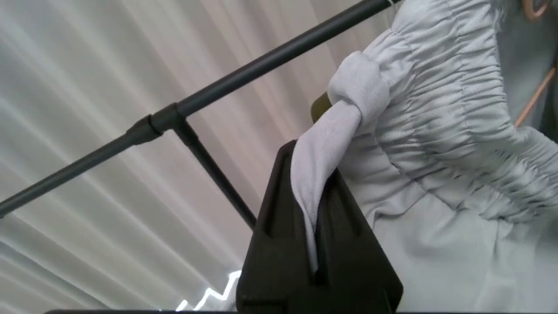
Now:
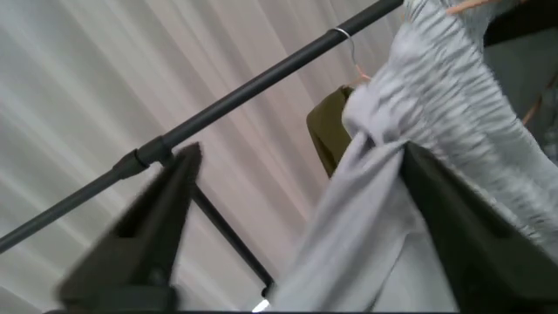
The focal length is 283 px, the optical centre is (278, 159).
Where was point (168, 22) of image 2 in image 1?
out of view
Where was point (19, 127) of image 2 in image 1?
[37, 70]
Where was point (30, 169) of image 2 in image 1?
[48, 113]
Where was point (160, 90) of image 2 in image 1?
[180, 44]
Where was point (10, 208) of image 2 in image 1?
[29, 149]
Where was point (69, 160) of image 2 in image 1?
[85, 108]
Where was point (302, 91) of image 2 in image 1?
[327, 60]
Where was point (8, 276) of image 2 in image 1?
[29, 212]
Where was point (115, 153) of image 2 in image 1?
[131, 104]
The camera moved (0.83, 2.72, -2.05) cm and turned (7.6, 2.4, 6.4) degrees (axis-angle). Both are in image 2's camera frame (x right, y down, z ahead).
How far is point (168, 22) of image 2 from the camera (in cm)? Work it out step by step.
In image 1: out of view, so can't triangulate
Depth by eye ~ 92.5 cm
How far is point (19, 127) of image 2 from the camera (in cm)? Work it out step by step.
In image 1: (37, 70)
Lens distortion: too large to triangulate
Depth by eye ~ 94.2 cm
